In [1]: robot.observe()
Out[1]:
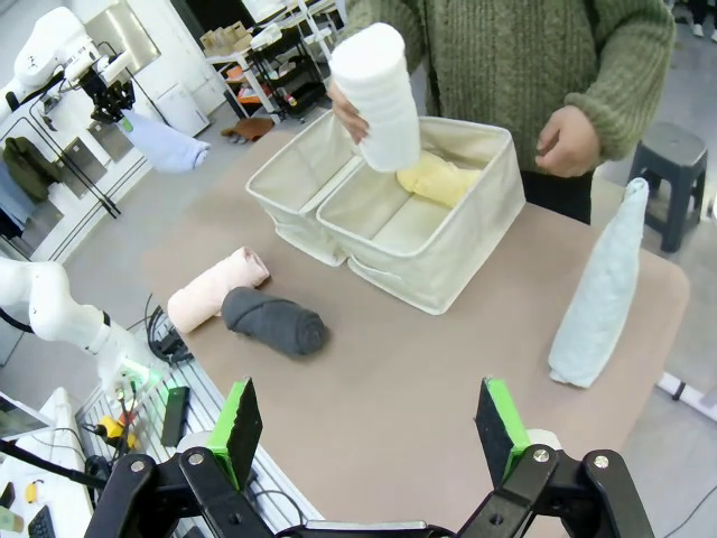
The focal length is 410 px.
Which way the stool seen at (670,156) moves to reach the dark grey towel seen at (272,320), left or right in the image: left.
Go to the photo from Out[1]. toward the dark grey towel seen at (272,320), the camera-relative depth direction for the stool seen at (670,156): closer
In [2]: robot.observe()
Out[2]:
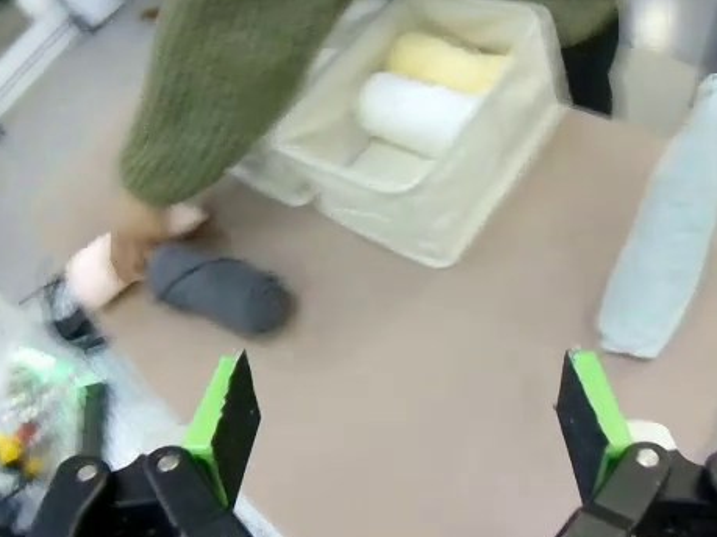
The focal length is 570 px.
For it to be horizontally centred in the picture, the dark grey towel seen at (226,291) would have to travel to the right.
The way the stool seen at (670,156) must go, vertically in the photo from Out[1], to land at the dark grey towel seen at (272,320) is down.
